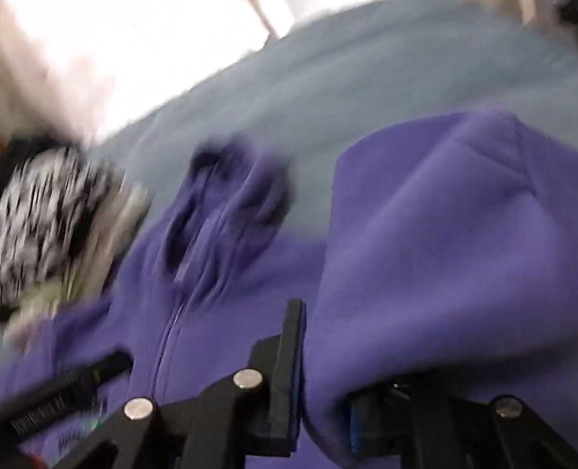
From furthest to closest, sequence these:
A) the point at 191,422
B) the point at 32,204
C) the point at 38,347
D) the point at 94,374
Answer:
1. the point at 32,204
2. the point at 38,347
3. the point at 94,374
4. the point at 191,422

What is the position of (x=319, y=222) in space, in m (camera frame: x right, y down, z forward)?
(0.031, -0.012, 0.368)

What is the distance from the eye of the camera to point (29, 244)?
1.253 ft

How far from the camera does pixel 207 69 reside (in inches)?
44.68

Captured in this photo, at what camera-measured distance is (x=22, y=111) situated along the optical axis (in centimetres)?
115.6

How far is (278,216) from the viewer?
389mm

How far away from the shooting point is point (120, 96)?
1.186 metres

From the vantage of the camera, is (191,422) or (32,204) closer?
(191,422)

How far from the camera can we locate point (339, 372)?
0.246 ft

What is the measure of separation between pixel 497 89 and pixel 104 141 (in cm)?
127.4

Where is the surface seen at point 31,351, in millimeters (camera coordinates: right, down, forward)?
(-413, 189, 438)

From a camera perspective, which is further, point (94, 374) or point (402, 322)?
point (94, 374)

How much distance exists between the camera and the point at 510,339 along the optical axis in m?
0.070

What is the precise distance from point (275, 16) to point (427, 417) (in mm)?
1198

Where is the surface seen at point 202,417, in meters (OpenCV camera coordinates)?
(-0.018, 0.037, 0.064)

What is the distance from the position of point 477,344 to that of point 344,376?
1.22 inches

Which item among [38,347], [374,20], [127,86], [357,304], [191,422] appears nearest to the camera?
[191,422]

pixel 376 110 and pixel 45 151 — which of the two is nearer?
pixel 376 110

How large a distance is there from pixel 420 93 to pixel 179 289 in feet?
1.299

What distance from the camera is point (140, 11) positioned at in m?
0.969

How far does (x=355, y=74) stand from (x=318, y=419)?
22.89 inches

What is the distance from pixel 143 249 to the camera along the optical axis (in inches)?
17.50

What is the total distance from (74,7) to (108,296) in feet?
3.744
